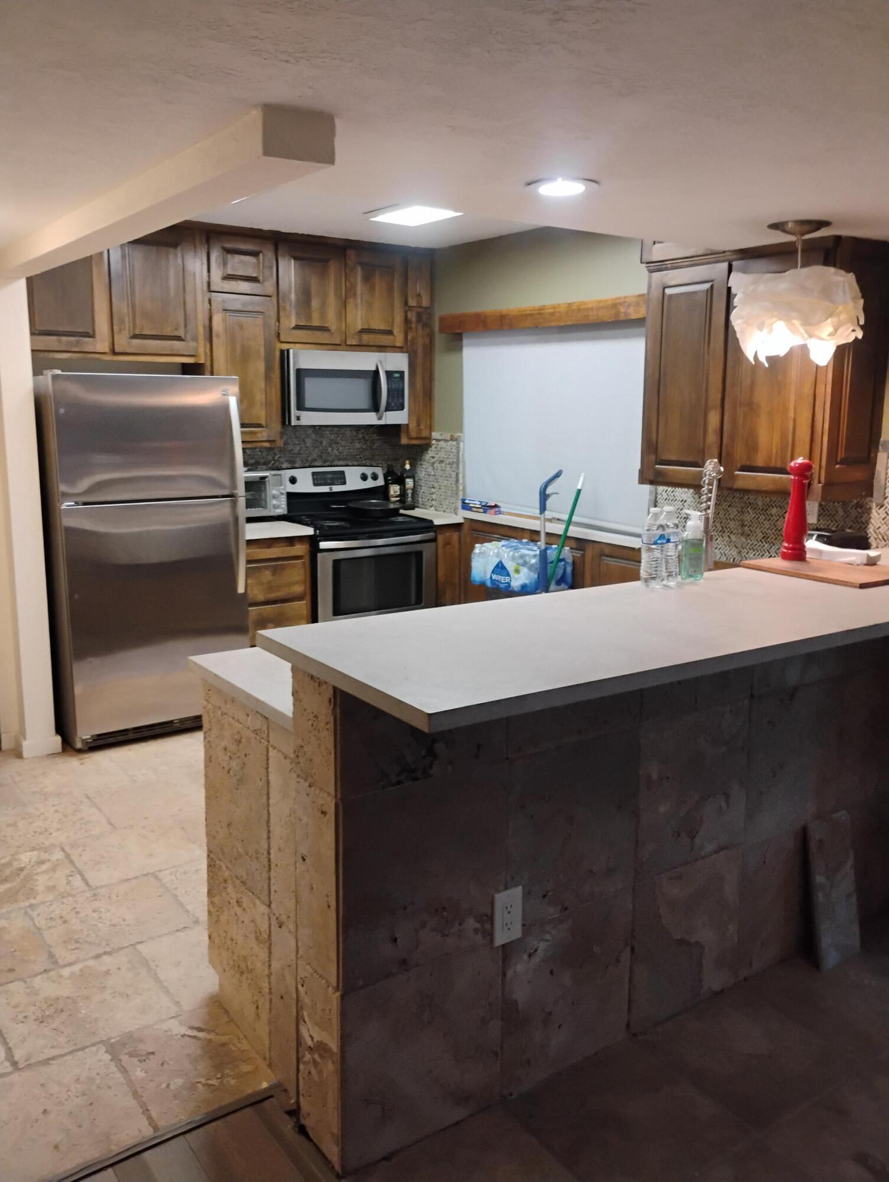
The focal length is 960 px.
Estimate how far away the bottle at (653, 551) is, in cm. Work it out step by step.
Endpoints: (654, 506), (652, 586)
True size ~ 21.8 cm
Size in the image = sqrt((654 - 652)**2 + (586 - 506)**2) = 80 px
Depth = focal length * true size / size in the image = 960 * 21.8 / 80 = 261.6 cm
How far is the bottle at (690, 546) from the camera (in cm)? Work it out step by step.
Endpoints: (695, 510), (691, 582)
True size ~ 20.8 cm
Size in the image = sqrt((695 - 691)**2 + (582 - 510)**2) = 72 px
Depth = focal length * true size / size in the image = 960 * 20.8 / 72 = 277.3 cm
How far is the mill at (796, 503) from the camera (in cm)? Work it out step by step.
Endpoints: (801, 457), (792, 561)
True size ~ 33.5 cm
Size in the image = sqrt((801 - 792)**2 + (561 - 457)**2) = 104 px
Depth = focal length * true size / size in the image = 960 * 33.5 / 104 = 309.2 cm
